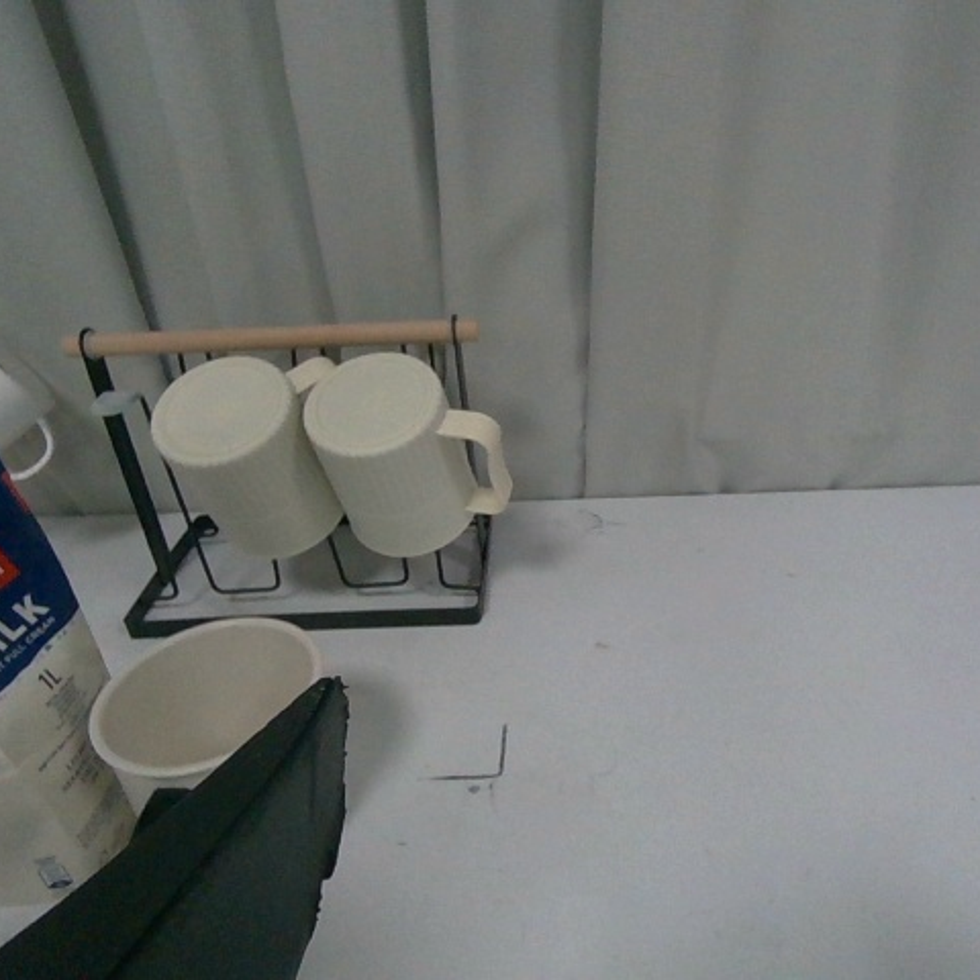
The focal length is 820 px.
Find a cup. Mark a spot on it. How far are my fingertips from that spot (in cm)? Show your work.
Where the fingertips would meet: pixel (642, 682), depth ≈ 10.0 cm
Cup: pixel (201, 699), depth ≈ 39.7 cm
Ahead = object depth - fingertip depth = 39.7 - 10.0 = 29.7 cm
Right of the fingertips ≈ -19.3 cm
Down from the fingertips ≈ 7.5 cm
Straight-line distance = √(ahead² + right² + down²) = √(29.7² + (-19.3)² + 7.5²) = 36.2 cm
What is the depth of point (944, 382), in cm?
59.0
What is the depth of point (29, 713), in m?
0.312
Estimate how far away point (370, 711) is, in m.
0.456
